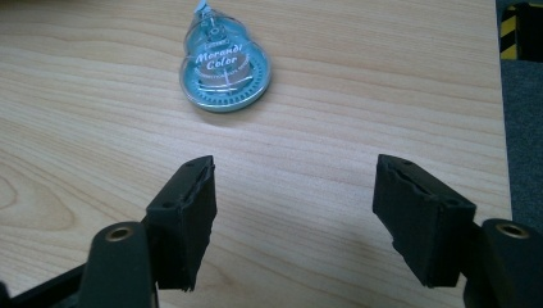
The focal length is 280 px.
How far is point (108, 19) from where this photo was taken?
0.209 metres

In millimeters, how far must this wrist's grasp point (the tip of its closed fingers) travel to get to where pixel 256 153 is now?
33

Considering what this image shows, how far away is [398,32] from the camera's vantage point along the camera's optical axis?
0.177 m

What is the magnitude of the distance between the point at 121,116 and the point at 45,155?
0.044 m

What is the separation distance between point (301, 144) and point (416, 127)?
0.059 metres

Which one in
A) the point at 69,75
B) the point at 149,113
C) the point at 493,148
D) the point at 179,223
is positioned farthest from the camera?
the point at 69,75

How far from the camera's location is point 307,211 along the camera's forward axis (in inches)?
4.88

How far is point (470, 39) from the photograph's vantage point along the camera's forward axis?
17.0cm

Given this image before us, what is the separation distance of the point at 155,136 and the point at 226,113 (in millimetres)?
40

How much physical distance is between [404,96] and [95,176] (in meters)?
0.168

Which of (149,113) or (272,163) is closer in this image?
(272,163)

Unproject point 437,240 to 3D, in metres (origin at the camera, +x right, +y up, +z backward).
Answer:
(0.040, -0.021, -0.067)

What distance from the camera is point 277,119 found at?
15.0 centimetres

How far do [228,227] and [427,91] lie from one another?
0.127 metres

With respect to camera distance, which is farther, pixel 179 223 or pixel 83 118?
pixel 83 118

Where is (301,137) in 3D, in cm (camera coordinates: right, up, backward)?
(1.6, 0.8, -14.3)

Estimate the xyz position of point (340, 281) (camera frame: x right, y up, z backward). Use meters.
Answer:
(0.027, -0.050, -0.109)

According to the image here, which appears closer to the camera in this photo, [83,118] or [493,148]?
[493,148]

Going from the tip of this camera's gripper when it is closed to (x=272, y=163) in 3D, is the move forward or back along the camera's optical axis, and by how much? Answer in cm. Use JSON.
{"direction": "forward", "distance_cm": 2.5}

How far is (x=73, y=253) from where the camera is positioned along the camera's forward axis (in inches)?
4.80

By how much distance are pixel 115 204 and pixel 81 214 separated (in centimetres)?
1.7

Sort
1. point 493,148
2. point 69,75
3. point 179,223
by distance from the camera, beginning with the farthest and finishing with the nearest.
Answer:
point 69,75, point 493,148, point 179,223

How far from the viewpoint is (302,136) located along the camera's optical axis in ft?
0.471

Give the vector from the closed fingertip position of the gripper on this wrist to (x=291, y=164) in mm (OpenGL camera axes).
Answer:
(1, 1, -24)

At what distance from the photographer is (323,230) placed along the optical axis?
0.119 meters

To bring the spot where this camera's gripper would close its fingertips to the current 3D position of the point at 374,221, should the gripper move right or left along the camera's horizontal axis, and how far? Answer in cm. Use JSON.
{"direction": "right", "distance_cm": 3.6}

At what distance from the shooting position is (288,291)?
10.8cm
